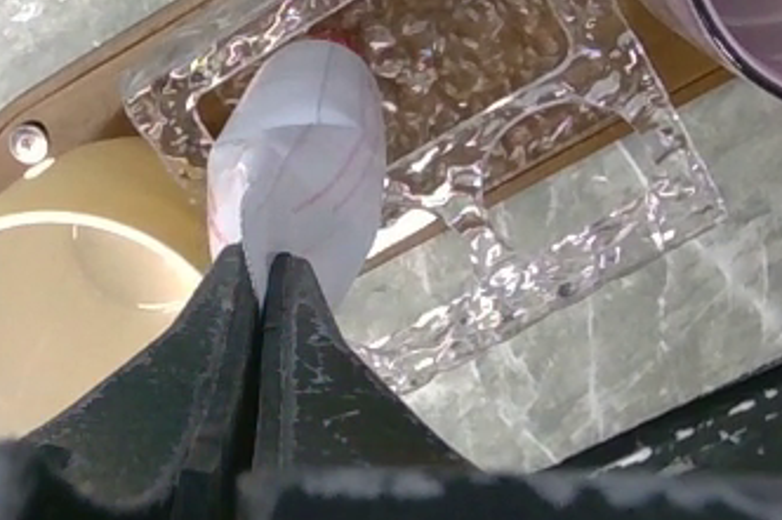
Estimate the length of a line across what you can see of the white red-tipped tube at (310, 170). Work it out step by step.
Actual size ~ 3.2 cm
Endpoints: (207, 164), (384, 175)
Apparent size = sqrt((384 - 207)**2 + (175 - 164)**2) = 177 px
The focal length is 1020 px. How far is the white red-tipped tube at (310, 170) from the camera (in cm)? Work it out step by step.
Distance from the camera = focal length * actual size / apparent size = 1020 * 3.2 / 177 = 18.4 cm
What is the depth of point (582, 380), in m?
0.354
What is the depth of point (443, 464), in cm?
7.7
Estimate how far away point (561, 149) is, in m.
0.222
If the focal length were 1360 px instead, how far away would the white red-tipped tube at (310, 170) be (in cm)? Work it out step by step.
Distance from the camera = focal length * actual size / apparent size = 1360 * 3.2 / 177 = 24.6 cm
